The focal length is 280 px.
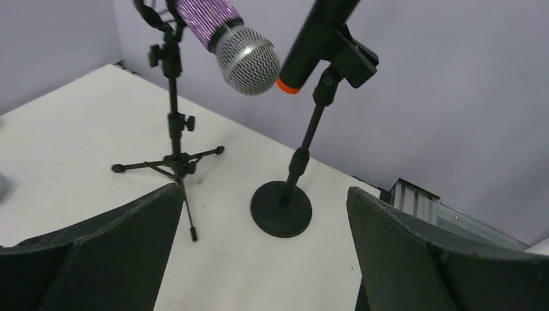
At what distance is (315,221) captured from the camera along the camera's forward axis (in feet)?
1.646

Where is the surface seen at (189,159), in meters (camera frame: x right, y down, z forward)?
(-0.140, 0.000, 0.468)

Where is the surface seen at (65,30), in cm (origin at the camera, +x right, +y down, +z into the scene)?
(-41.9, -26.0, 55.9)

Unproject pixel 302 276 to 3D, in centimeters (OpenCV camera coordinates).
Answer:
(4.6, 18.0, 43.0)

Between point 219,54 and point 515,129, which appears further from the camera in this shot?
point 515,129

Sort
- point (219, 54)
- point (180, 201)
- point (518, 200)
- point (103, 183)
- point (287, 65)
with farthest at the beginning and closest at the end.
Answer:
point (518, 200) > point (103, 183) > point (287, 65) > point (219, 54) > point (180, 201)

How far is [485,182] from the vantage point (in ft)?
1.774

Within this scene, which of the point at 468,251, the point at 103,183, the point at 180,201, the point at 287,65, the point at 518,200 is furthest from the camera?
the point at 518,200

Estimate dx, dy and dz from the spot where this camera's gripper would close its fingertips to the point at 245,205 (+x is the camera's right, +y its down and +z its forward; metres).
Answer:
(-0.044, 0.065, 0.345)

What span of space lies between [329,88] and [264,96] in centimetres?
34.2

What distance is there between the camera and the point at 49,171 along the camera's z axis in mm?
458

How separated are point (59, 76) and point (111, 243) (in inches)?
26.60

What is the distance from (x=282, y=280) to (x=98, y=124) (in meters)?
0.454

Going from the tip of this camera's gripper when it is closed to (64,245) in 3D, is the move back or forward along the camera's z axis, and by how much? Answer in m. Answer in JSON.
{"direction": "back", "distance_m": 0.081}

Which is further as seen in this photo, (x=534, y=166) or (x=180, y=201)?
(x=534, y=166)

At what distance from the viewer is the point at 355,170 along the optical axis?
25.49 inches

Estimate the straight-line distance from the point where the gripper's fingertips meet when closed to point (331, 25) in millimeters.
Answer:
184

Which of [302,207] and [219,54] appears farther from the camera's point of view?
[302,207]

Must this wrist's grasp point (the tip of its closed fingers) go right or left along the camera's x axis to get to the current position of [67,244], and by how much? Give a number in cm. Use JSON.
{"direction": "left", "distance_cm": 4.7}

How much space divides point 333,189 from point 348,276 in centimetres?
17.1

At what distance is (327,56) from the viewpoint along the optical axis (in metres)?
0.276

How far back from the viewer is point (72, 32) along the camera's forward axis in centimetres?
57.4

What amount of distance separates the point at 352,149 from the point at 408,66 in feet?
0.679

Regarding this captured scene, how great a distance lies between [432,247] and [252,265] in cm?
38.7

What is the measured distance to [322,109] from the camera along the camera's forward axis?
0.331 m

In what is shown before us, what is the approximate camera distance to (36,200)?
42.1cm

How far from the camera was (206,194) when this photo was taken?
492mm
